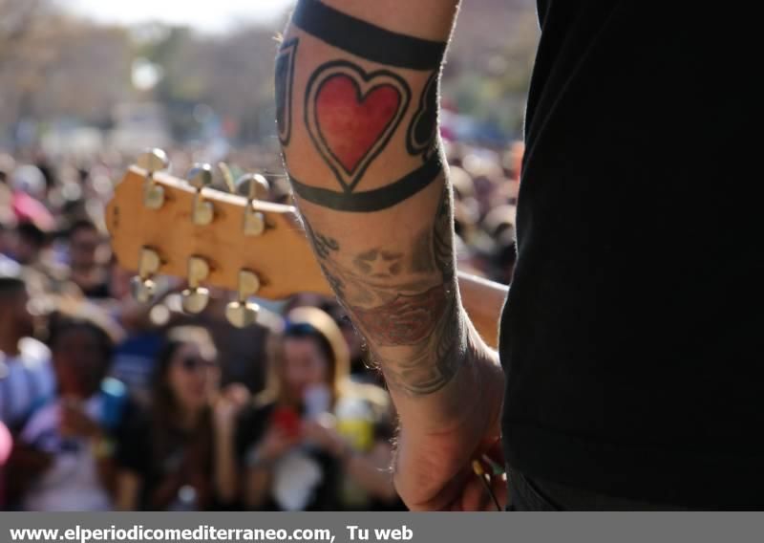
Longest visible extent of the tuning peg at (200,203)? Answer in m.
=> ~0.04 metres.
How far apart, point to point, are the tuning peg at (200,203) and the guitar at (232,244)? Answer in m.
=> ~0.04 metres.
